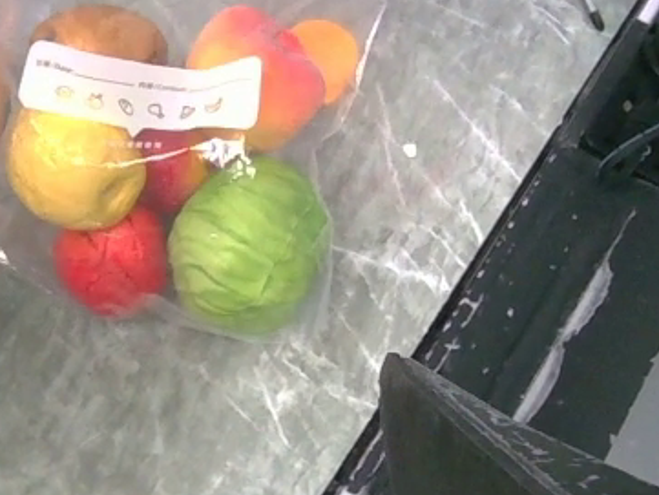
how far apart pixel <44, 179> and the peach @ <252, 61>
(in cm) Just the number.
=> 12.7
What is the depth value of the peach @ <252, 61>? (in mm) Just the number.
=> 424
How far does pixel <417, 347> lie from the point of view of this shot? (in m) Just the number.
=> 0.498
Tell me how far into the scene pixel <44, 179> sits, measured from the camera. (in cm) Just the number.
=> 38.5
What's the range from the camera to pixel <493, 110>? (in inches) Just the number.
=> 22.4
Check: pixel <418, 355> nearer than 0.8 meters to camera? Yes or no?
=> Yes.
